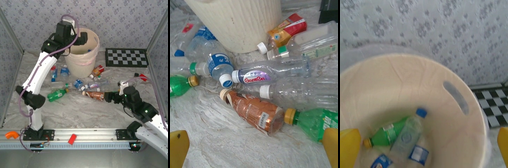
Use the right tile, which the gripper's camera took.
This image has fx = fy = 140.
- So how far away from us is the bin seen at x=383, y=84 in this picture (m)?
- 0.331 m.
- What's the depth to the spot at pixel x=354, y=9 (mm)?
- 298 mm.
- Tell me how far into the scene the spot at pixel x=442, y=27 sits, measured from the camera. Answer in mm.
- 392 mm.
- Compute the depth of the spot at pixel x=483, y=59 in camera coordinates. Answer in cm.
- 56.0 cm.
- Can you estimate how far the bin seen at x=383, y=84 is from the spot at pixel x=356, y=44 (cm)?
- 13.5 cm.
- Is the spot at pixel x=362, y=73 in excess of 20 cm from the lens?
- Yes.
